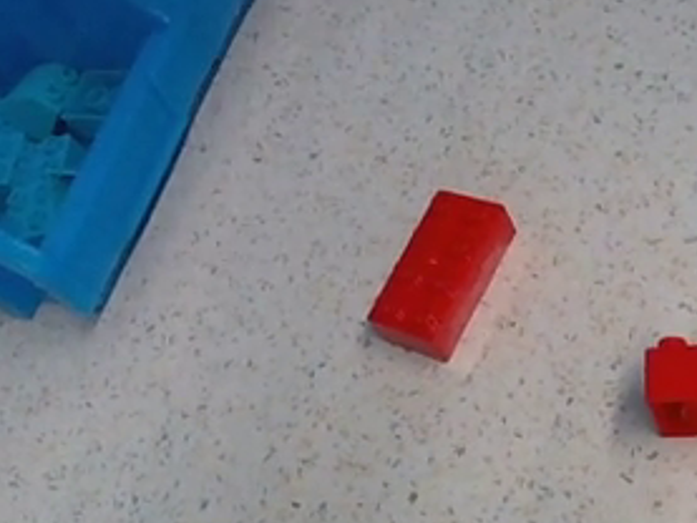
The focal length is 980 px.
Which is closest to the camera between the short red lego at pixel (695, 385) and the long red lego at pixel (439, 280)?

The short red lego

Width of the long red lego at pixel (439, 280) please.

36 mm

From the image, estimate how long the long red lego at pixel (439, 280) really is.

66 mm

